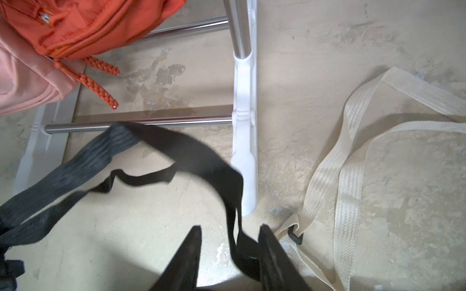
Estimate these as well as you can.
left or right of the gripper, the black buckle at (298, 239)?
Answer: right
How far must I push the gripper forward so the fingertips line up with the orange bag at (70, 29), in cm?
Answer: 12.3 cm
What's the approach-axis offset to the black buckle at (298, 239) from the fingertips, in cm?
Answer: 6.4 cm
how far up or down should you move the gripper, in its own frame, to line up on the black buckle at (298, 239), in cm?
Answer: down by 9.4 cm
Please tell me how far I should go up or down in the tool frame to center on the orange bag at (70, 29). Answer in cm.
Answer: up by 11.0 cm
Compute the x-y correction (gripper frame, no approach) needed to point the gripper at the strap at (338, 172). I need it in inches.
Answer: right by 5.6 in / down by 1.6 in
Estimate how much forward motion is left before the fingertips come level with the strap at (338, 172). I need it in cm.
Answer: 11.8 cm
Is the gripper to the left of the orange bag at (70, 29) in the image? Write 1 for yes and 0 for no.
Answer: 0
